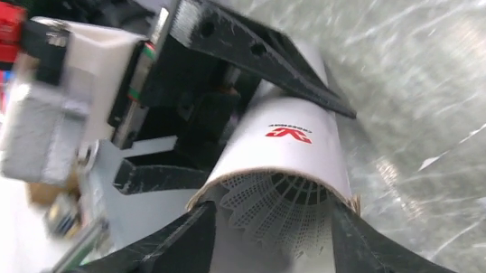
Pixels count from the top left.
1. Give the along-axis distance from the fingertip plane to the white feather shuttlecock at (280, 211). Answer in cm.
2.2
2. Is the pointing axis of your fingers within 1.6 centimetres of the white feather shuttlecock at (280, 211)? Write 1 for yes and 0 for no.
0
